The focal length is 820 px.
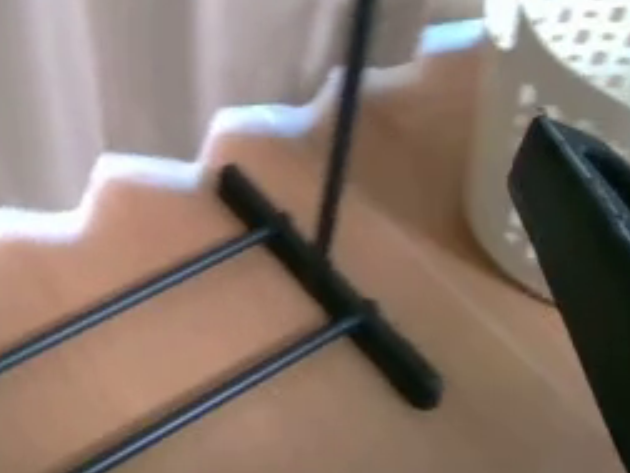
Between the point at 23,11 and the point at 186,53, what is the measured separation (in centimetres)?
23.7

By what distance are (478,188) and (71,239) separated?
516 mm

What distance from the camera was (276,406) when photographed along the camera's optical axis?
92.6 centimetres

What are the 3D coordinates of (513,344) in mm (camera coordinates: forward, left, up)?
(1023, -221, -122)

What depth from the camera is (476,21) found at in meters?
1.420

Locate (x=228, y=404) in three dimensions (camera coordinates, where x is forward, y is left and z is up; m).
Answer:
(0.920, 0.099, -0.184)

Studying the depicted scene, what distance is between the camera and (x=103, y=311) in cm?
95.4

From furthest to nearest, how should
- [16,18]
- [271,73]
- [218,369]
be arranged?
1. [271,73]
2. [218,369]
3. [16,18]

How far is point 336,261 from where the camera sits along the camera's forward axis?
1.076m

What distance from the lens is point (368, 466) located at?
2.938 ft

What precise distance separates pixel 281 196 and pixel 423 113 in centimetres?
28.7

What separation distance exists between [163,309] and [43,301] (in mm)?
148

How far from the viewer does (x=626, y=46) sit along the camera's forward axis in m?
1.153

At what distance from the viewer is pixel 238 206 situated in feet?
3.600

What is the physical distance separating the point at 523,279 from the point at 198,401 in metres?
0.427

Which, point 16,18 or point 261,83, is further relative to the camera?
point 261,83

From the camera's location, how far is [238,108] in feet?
3.972

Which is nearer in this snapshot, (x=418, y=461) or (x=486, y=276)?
(x=418, y=461)

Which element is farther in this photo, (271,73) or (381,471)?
(271,73)

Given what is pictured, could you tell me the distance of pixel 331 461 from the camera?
2.931 ft

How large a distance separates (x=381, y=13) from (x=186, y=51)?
0.362m

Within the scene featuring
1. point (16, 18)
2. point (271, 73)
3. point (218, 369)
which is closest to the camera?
point (16, 18)

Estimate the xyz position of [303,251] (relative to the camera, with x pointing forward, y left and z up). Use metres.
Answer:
(1.024, 0.019, -0.017)
